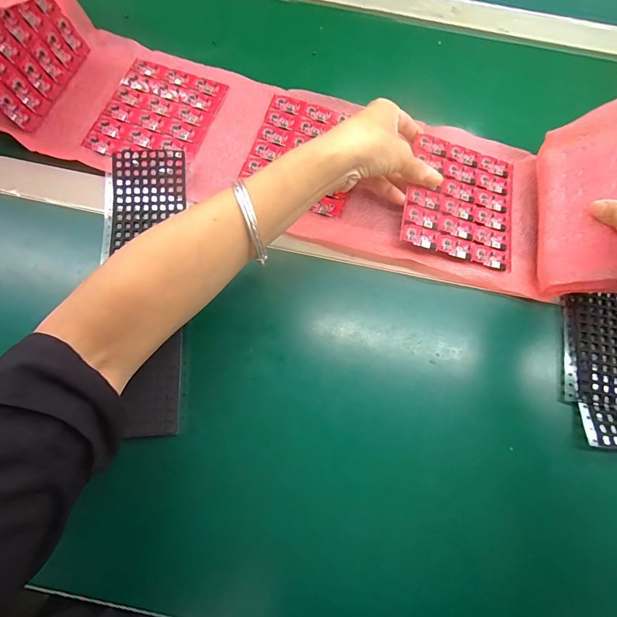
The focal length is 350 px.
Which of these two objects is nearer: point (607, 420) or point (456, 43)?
point (607, 420)

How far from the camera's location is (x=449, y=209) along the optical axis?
341 millimetres

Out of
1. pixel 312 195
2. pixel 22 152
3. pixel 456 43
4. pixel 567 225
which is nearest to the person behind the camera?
pixel 312 195

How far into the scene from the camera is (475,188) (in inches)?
13.93

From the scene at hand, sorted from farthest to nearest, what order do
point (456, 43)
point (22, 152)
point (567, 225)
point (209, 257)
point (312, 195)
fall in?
point (456, 43) > point (22, 152) > point (567, 225) > point (312, 195) > point (209, 257)

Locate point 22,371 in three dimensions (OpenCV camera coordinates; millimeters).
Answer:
(-150, 33, 182)

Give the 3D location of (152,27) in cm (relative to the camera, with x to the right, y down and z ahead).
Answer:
(-18.6, -33.5, 41.3)

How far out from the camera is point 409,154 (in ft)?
0.992

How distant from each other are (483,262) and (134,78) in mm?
417

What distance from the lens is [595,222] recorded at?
11.77 inches

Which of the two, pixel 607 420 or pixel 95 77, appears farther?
pixel 95 77

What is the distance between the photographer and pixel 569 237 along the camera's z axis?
0.308m

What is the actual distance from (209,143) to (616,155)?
38.4 centimetres

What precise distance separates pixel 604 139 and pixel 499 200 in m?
0.093

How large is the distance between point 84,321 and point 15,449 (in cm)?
7.3

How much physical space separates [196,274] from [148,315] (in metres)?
0.041

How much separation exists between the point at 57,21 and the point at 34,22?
0.028 metres

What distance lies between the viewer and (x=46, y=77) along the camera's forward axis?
359 mm

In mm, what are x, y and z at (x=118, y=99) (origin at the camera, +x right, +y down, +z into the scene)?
(-206, -226, 375)

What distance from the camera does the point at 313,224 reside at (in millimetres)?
339

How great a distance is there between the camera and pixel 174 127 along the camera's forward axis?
36.5 cm

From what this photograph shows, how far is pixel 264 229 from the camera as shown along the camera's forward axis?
257 millimetres
